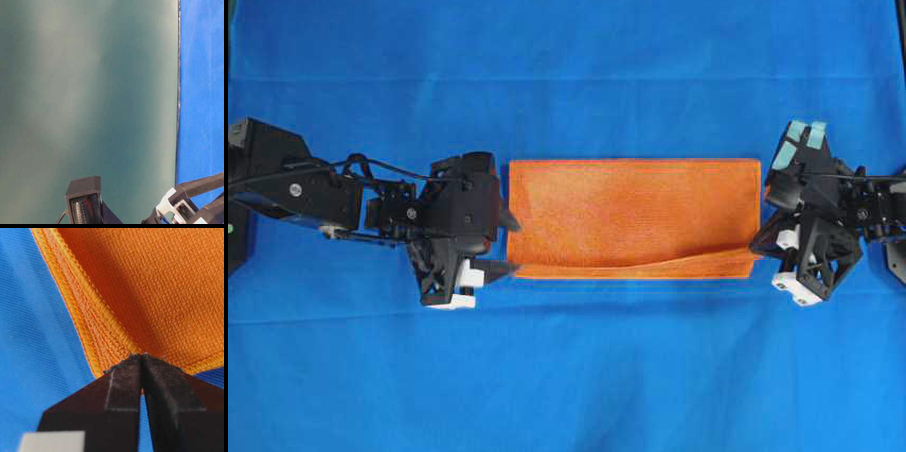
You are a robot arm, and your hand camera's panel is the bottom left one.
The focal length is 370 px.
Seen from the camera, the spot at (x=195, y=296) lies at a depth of 17.9 cm.
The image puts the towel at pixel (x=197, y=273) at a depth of 17.9 cm.
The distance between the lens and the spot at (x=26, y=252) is 19.5 cm.
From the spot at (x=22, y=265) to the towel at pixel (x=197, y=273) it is 9.0 cm.
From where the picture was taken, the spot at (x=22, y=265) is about 19.6 cm away.
